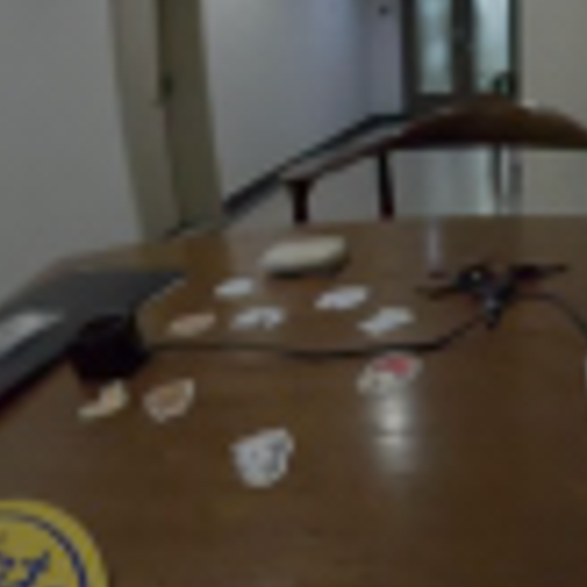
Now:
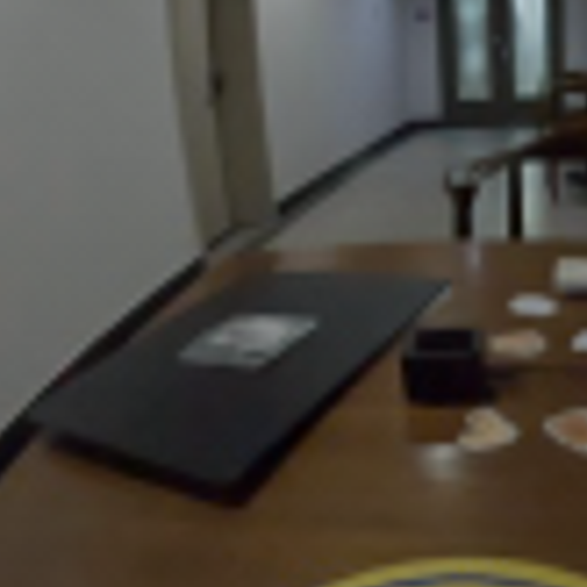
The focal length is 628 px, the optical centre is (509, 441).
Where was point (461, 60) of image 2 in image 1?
[424, 54]
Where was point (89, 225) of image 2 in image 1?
[29, 227]
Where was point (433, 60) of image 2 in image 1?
[396, 55]
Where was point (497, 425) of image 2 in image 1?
[114, 397]
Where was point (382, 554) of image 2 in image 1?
out of view
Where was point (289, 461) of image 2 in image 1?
out of view
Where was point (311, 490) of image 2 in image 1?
out of view
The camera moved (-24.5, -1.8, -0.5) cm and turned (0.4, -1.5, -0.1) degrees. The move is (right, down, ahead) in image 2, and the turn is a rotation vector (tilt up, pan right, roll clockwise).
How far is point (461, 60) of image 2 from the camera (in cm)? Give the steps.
In image 1: (424, 54)
Lens distortion: too large to triangulate
Depth by eye ≈ 561.1 cm
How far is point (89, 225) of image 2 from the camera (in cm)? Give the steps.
In image 1: (29, 227)
Lens distortion: too large to triangulate
Depth by eye ≈ 173.3 cm
